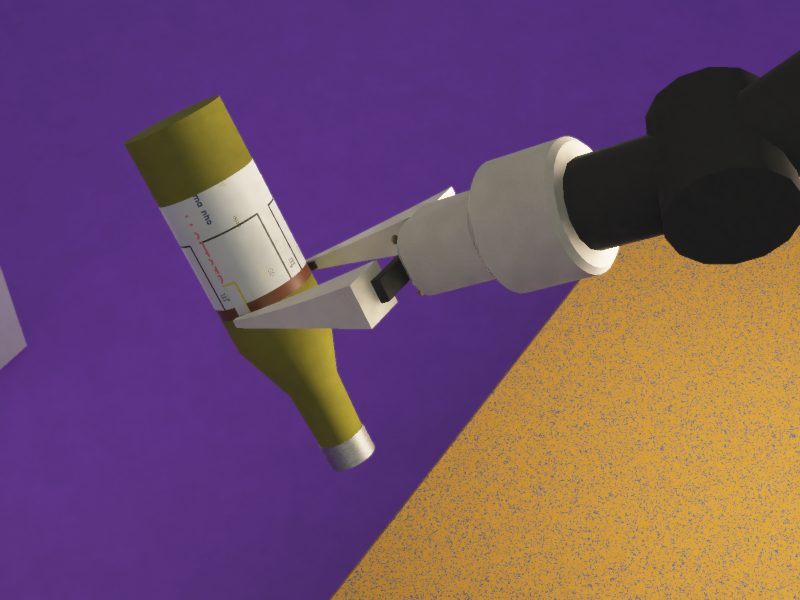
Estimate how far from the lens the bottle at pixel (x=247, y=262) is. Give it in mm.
I'd estimate 719 millimetres.

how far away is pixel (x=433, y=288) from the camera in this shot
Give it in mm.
Close to 666 millimetres.

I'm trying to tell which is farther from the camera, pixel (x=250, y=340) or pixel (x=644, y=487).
Farther: pixel (x=644, y=487)

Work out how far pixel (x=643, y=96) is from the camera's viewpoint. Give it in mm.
I'd say 2385 millimetres.

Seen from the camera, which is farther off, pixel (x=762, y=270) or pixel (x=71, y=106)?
Pixel (x=71, y=106) is further.

